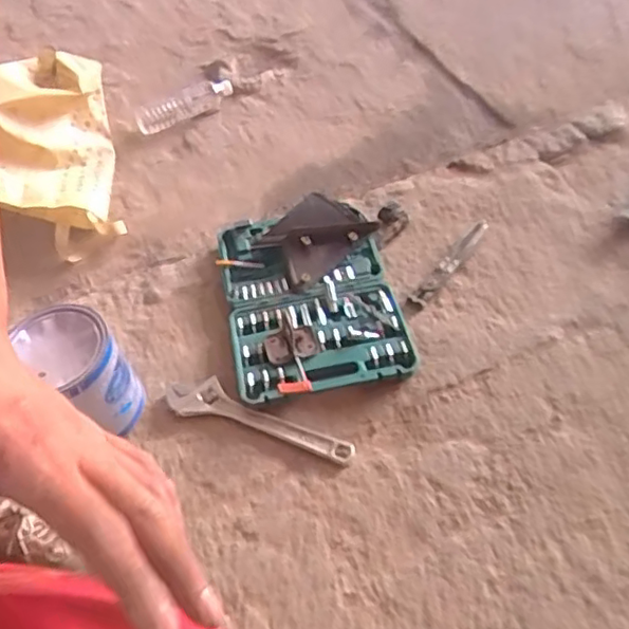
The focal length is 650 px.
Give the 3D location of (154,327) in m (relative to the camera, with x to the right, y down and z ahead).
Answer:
(-0.272, 0.022, 1.111)

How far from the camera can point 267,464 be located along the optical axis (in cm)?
92.5

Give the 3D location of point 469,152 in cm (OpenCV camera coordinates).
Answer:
(32.6, -33.9, 137.5)

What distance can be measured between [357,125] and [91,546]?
1371mm

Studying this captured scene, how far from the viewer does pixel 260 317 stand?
1.07 meters

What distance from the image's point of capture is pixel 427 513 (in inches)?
34.48

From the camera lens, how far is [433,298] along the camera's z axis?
1.11m

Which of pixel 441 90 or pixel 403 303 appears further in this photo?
pixel 441 90

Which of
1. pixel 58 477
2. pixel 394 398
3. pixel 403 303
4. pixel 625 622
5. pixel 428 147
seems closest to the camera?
pixel 58 477

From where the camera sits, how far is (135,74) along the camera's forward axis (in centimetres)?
169.3

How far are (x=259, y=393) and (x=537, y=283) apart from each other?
521 mm

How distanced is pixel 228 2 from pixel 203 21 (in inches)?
5.51

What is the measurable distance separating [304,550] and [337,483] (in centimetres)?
10.1

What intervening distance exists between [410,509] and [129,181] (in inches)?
36.35

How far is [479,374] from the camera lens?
100.0 centimetres

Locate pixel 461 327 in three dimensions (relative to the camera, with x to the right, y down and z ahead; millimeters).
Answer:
(241, 21, 1077)

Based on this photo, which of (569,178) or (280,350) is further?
(569,178)

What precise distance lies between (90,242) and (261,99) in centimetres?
53.9

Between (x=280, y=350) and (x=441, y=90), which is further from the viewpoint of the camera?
(x=441, y=90)

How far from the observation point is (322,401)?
38.65 inches

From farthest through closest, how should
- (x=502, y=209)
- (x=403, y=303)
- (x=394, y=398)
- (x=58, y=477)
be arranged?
(x=502, y=209)
(x=403, y=303)
(x=394, y=398)
(x=58, y=477)

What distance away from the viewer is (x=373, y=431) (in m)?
0.96

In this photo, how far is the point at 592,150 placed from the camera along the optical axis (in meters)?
1.34
